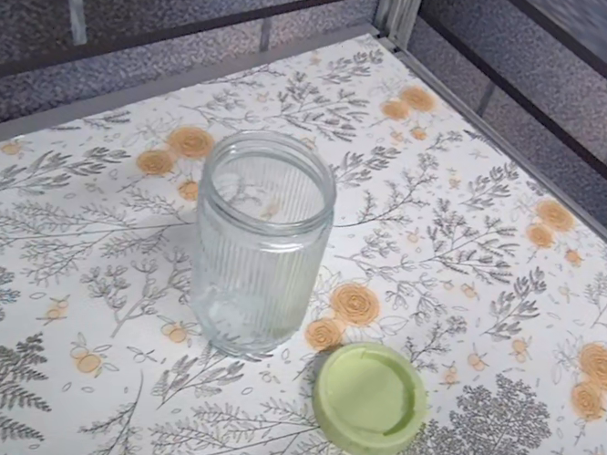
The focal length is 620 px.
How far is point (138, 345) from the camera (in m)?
0.414
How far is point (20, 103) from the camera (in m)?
0.523
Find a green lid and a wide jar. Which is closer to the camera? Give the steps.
Green lid: at (369, 395), depth ≈ 43.7 cm
Wide jar: at (266, 197), depth ≈ 36.9 cm
Compare the depths: 36.9 < 43.7
Answer: wide jar
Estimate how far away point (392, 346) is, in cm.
47.7
